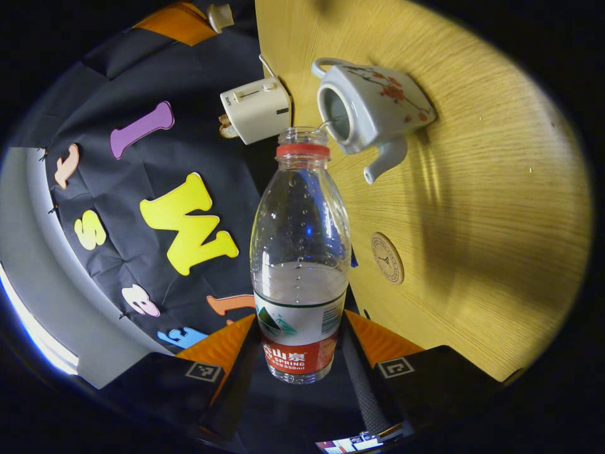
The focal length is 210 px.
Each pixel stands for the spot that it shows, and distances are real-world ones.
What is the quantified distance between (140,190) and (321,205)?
2.475 ft

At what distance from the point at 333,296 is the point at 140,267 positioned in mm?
914

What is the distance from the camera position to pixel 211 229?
1.979 feet

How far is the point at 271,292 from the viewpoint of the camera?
9.6cm

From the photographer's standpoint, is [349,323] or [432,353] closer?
[432,353]

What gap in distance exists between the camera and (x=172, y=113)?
0.46 meters

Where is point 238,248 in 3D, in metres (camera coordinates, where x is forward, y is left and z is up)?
(0.629, 0.211, -0.079)

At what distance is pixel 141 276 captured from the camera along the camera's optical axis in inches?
25.60

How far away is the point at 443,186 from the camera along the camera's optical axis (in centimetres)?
15.2

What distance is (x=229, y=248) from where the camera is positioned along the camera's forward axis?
2.054 feet

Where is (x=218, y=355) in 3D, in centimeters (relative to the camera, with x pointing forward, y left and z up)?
(7.7, 4.4, -7.7)

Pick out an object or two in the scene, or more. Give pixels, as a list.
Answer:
- woodgrain table (498, 209)
- clear ribbed plastic water bottle (300, 252)
- lidless white ceramic teapot (368, 107)

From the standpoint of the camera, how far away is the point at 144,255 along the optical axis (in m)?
0.62

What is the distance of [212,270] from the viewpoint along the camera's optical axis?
0.65m

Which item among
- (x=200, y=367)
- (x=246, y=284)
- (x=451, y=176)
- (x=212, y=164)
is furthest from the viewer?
(x=246, y=284)

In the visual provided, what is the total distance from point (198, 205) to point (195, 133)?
0.27 metres

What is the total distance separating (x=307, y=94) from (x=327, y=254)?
1.333ft

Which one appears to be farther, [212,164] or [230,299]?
[230,299]
